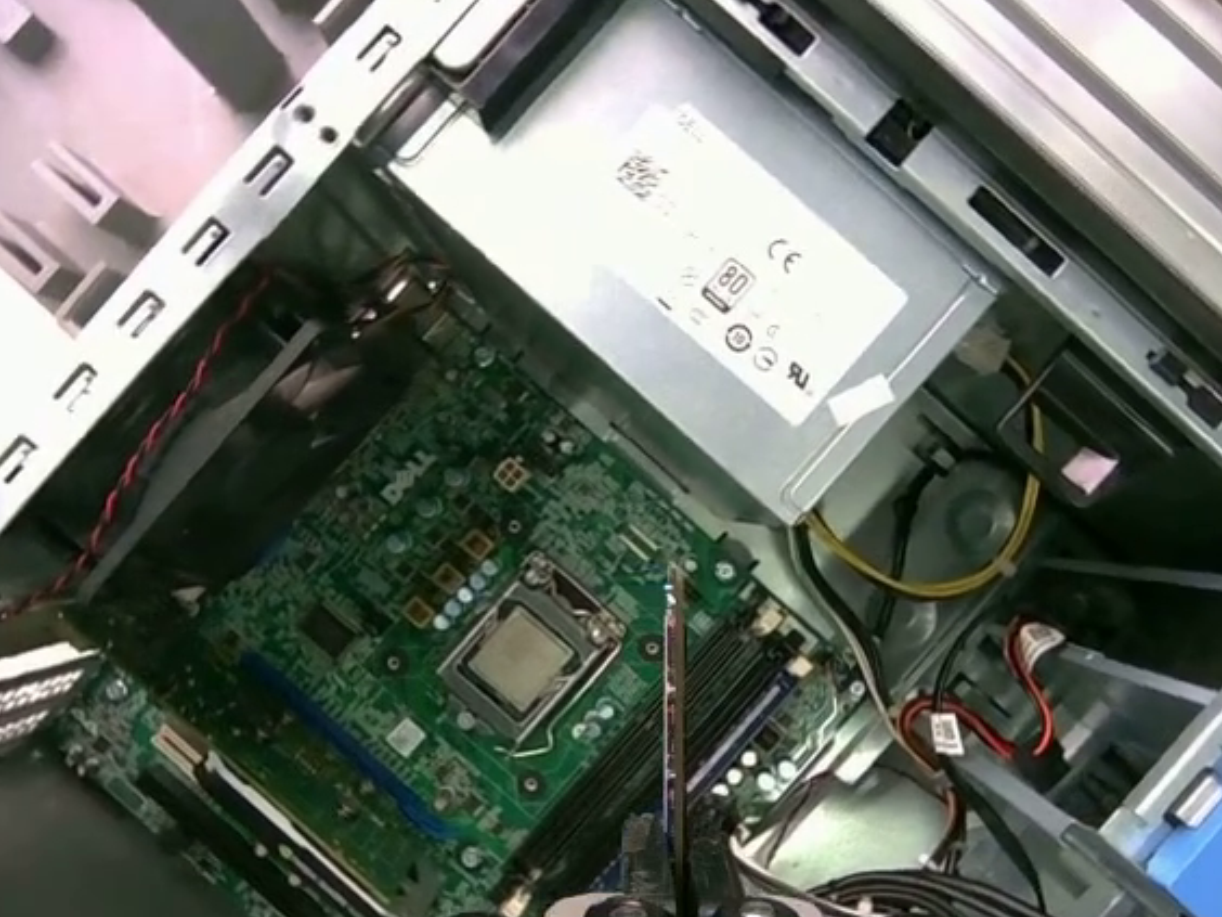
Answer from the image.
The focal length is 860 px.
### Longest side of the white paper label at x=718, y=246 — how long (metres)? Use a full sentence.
End to end, the white paper label at x=718, y=246 spans about 0.077 metres.

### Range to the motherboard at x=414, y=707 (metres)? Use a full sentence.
The motherboard at x=414, y=707 sits 0.352 metres from the camera.

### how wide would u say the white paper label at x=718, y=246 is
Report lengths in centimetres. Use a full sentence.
The real width of the white paper label at x=718, y=246 is roughly 4.2 centimetres.

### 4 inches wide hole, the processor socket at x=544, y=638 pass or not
Yes.

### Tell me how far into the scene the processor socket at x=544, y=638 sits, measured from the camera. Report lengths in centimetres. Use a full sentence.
The camera is separated from the processor socket at x=544, y=638 by 34.6 centimetres.

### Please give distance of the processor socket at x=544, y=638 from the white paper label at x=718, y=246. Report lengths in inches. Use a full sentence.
The real-world distance between the processor socket at x=544, y=638 and the white paper label at x=718, y=246 is approximately 7.3 inches.

